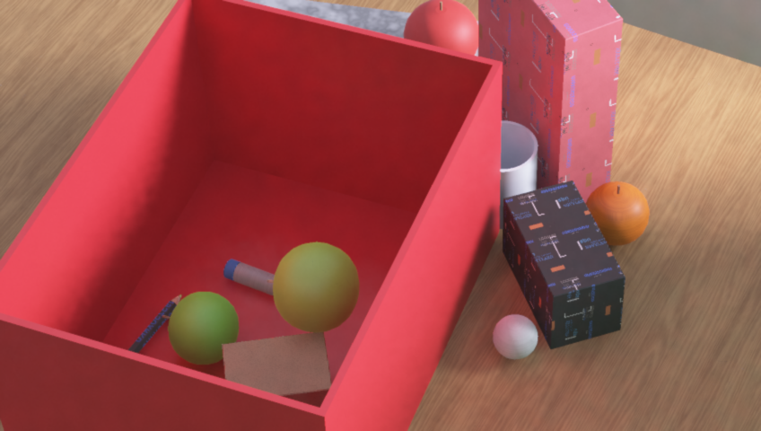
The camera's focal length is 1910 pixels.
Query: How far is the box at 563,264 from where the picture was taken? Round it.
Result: It's 1.7 meters away.
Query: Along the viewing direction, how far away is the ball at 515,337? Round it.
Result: Around 1.7 meters.
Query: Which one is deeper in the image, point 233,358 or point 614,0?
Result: Point 614,0 is further away.
